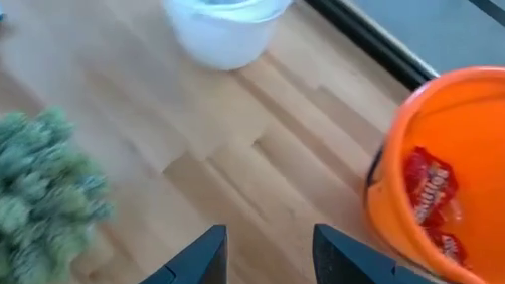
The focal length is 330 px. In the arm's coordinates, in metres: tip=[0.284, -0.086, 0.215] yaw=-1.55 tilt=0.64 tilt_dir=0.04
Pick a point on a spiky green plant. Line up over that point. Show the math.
Spiky green plant: at (12, 189)
Spot straight below the gripper: (257, 262)
Gap right in the image: about -0.169 m
Gap up in the image: about 0.043 m
Image right, in the arm's axes = (cos(yaw), sin(yaw)) = (cos(-1.55), sin(-1.55)) = (0.021, -1.000)
Image up, in the arm's axes = (-sin(yaw), cos(yaw)) = (1.000, 0.021)
Move = gap right * image right + gap up * image up = -0.169 * (0.021, -1.000) + 0.043 * (1.000, 0.021) = (0.039, 0.170) m
New position = tip + move = (0.284, -0.086) + (0.039, 0.170) = (0.323, 0.084) m
Length of the move = sqrt(0.039^2 + 0.170^2) = 0.174 m
Lined up before the move (within 0.02 m)? 0.174 >= 0.02, so no
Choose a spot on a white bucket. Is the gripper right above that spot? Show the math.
White bucket: at (222, 30)
Spot straight below the gripper: (257, 262)
Gap right in the image: about -0.032 m
Gap up in the image: about 0.199 m
Image right, in the arm's axes = (cos(yaw), sin(yaw)) = (cos(-1.55), sin(-1.55)) = (0.021, -1.000)
Image up, in the arm's axes = (-sin(yaw), cos(yaw)) = (1.000, 0.021)
Move = gap right * image right + gap up * image up = -0.032 * (0.021, -1.000) + 0.199 * (1.000, 0.021) = (0.198, 0.036) m
New position = tip + move = (0.284, -0.086) + (0.198, 0.036) = (0.482, -0.050) m
Length of the move = sqrt(0.198^2 + 0.036^2) = 0.201 m
Lined up (within 0.02 m)? 0.201 >= 0.02, so no
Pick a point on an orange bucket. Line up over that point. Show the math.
Orange bucket: at (480, 116)
Spot straight below the gripper: (257, 262)
Gap right in the image: about 0.185 m
Gap up in the image: about 0.116 m
Image right, in the arm's axes = (cos(yaw), sin(yaw)) = (cos(-1.55), sin(-1.55)) = (0.021, -1.000)
Image up, in the arm's axes = (-sin(yaw), cos(yaw)) = (1.000, 0.021)
Move = gap right * image right + gap up * image up = 0.185 * (0.021, -1.000) + 0.116 * (1.000, 0.021) = (0.120, -0.183) m
New position = tip + move = (0.284, -0.086) + (0.120, -0.183) = (0.404, -0.269) m
Length of the move = sqrt(0.120^2 + (-0.183)^2) = 0.219 m
Lined up before the move (within 0.02 m)? 0.219 >= 0.02, so no
